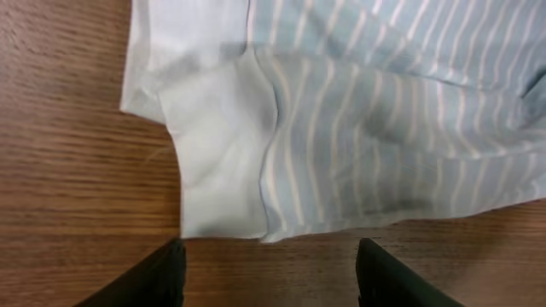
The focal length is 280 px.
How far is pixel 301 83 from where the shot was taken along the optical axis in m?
0.118

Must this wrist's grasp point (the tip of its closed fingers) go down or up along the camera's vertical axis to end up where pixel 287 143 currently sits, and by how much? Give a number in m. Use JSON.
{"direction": "up", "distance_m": 0.038}

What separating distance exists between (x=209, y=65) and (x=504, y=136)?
0.560ft

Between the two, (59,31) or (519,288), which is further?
(519,288)

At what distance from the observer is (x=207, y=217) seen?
11.7 cm

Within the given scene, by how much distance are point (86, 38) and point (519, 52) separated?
7.85 inches

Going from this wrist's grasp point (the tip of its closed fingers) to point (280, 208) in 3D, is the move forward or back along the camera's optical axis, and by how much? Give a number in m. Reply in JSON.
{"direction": "forward", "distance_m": 0.033}

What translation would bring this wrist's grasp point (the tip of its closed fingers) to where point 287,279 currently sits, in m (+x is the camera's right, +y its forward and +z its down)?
(0.008, 0.045, 0.030)

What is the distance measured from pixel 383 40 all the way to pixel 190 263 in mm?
131

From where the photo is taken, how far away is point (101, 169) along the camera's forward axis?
102 mm

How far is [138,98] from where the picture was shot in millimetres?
99

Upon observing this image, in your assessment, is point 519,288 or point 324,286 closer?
point 324,286

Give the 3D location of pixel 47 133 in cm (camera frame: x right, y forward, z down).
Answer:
(-7.8, 9.4, -0.7)

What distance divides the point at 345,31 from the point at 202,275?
12.4 centimetres

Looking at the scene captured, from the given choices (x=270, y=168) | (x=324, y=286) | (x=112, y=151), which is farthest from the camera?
(x=324, y=286)

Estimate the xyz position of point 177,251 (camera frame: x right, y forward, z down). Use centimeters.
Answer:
(-3.0, 8.7, 3.1)

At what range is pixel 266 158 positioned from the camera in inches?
4.82

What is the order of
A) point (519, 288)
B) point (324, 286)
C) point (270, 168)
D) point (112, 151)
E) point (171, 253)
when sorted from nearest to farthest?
point (171, 253)
point (112, 151)
point (270, 168)
point (324, 286)
point (519, 288)

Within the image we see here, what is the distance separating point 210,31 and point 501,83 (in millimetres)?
153

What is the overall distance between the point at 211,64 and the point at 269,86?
0.025 meters

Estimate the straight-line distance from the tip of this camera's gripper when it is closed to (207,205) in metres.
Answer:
0.036

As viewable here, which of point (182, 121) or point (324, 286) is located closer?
point (182, 121)

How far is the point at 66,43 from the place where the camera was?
89mm

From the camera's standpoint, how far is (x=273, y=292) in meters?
0.140

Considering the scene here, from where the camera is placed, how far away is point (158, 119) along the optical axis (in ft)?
0.339

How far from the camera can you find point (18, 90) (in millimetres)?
89

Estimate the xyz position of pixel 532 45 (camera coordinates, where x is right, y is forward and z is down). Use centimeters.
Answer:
(13.7, 14.5, -5.7)
